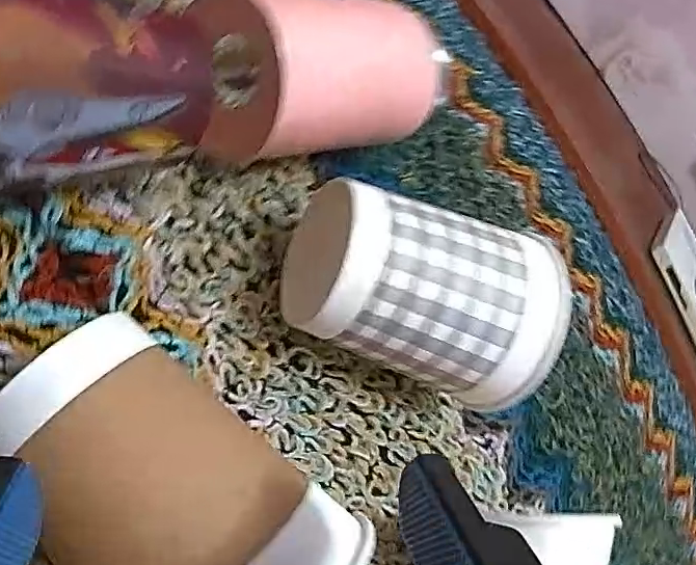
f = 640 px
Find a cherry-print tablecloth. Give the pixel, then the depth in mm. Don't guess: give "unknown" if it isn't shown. unknown
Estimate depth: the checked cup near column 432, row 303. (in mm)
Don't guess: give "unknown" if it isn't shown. 205 millimeters
